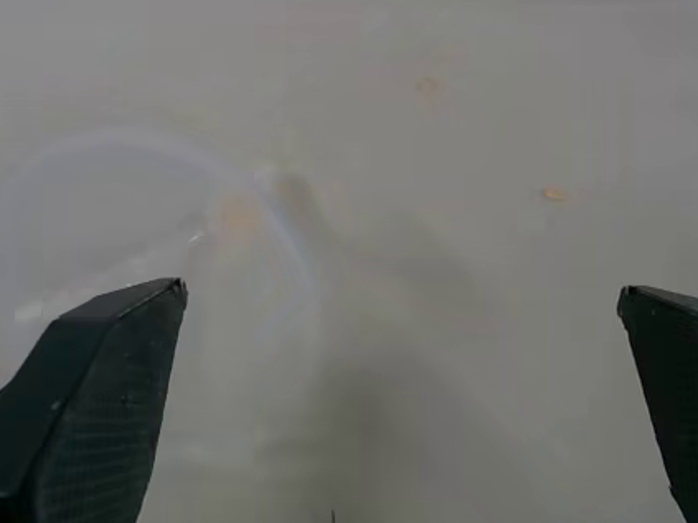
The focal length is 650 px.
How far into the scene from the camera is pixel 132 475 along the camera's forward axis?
0.255 feet

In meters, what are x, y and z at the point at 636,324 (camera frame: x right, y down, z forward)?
(0.043, 0.009, 0.096)

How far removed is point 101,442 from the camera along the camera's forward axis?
6.8 cm

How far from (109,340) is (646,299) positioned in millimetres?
72

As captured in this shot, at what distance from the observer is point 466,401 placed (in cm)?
13.7

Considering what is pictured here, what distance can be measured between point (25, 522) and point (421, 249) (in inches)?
4.93

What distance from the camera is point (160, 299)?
0.291ft

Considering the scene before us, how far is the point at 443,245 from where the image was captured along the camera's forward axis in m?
0.17

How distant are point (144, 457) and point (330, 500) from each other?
0.06 metres

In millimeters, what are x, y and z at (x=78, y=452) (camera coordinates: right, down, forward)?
(-27, 19, 64)

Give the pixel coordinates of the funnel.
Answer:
[147, 254]

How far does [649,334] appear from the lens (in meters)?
0.09

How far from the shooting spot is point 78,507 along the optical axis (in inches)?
2.52

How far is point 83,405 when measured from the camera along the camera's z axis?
0.07 metres
